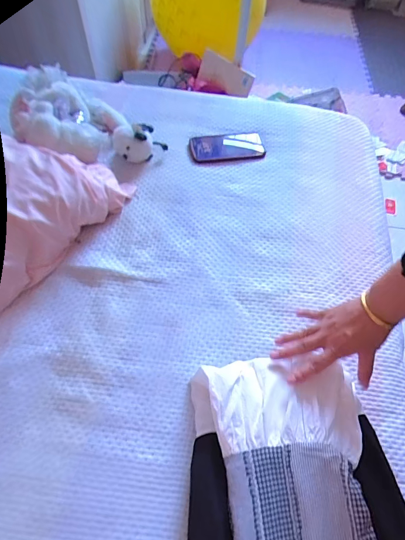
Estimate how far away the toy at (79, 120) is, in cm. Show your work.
Edges: (22, 81), (148, 161)
Physical span ≈ 31.9 cm
Span in the image = √((148 − 22)² + (161 − 81)²) = 149 px
Focal length ≈ 350 px
Distance from the camera = focal length × physical span / span in the image = 350 × 31.9 / 149 = 74.9 cm
